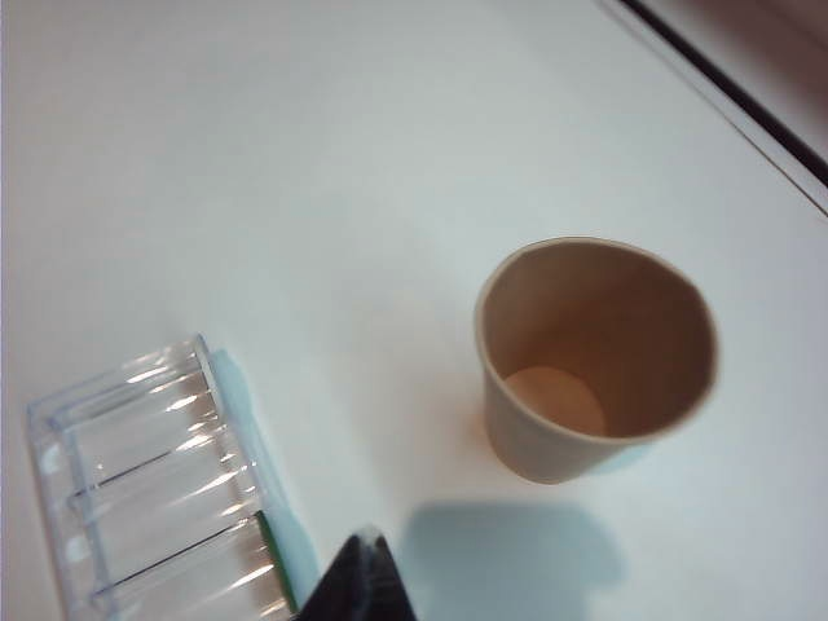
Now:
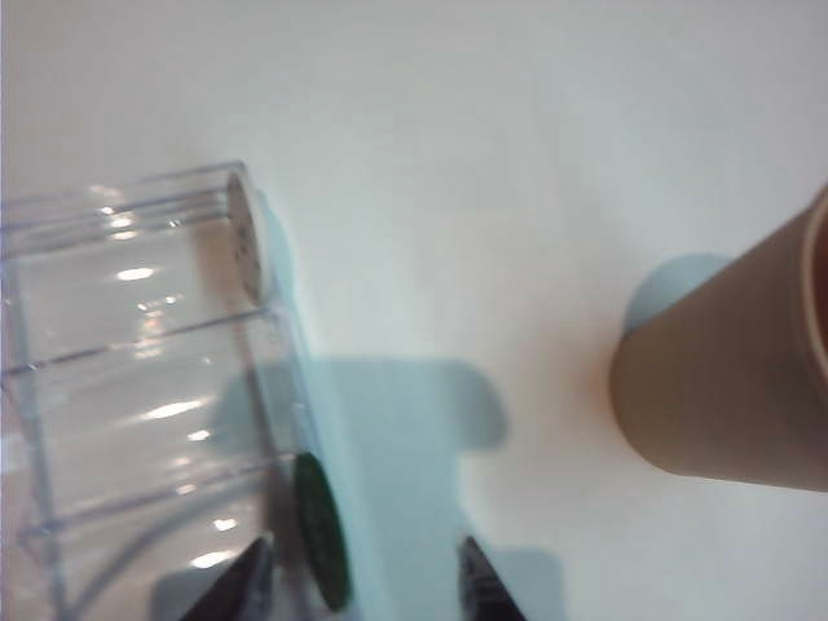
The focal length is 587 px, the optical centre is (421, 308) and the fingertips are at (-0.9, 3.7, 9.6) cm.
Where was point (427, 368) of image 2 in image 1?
[351, 445]
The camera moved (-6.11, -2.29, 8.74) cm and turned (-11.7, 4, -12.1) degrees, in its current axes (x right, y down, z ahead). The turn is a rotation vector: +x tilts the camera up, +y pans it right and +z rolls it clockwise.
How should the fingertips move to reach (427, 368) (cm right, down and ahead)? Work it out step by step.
In image 1: (351, 445)
Lens distortion: small
With the camera's turn undone = (351, 445) rotated by (11.7, -4, 12.1) degrees = (297, 303)
Shift in x = 297 − 427 = -130 px
Pixels from centre = 297 − 421 = -124 px
Depth = (focal length × move right − pixels from centre × move ahead) ÷ shift = (587 × (-6.11) − (-124) × 8.74) ÷ (-130) = (-3586.57 − (-1083.76)) ÷ (-130) = -2502.81 ÷ (-130) = 19.3 cm
Right of the camera = (x − centre x) × depth ÷ focal length = (427 − 421) × 19.3 ÷ 587 = 0.2 cm
Down from the camera = (y − centre y) × depth ÷ focal length = (368 − 308) × 19.3 ÷ 587 = 2.0 cm
Offset = (right, down, depth) − fingertips = (0.2, 2.0, 19.3) − (-0.9, 3.7, 9.6) = (1.1, -1.7, 9.7) cm
Is that point where the fingertips would close? no
